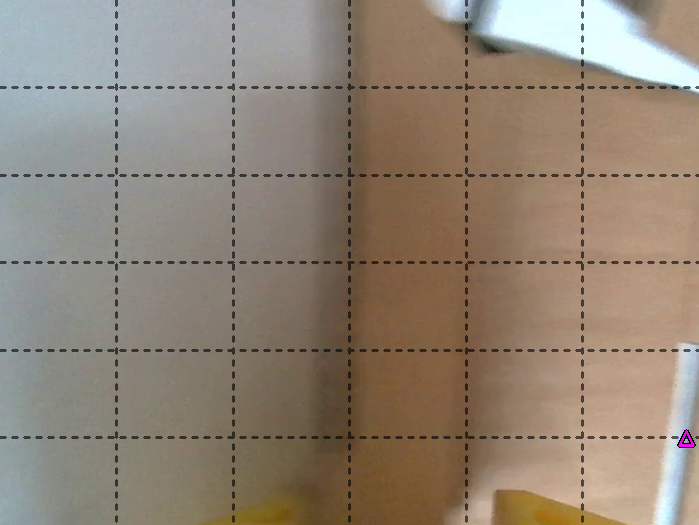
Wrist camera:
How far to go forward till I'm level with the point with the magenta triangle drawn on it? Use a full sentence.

The remaining forward travel before the fingers are even with the point with the magenta triangle drawn on it is 1.4 in.

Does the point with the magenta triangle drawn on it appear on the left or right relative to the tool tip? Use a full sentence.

For alignment with the point with the magenta triangle drawn on it, the direction of travel is right.

